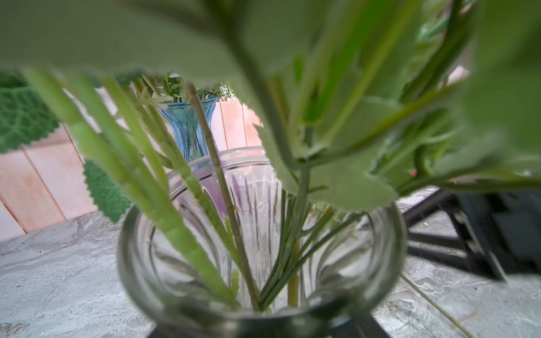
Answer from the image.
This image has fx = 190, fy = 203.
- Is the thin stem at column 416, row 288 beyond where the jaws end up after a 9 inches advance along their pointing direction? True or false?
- False
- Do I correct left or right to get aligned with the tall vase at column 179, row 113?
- Left
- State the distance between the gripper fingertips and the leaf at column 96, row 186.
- ~3.1 inches
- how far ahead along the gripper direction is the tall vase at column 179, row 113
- ~8.8 inches
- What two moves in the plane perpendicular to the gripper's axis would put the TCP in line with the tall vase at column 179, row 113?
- 5.0 inches left / 1.4 inches up
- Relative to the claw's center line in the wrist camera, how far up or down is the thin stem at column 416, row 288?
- 6.1 inches down
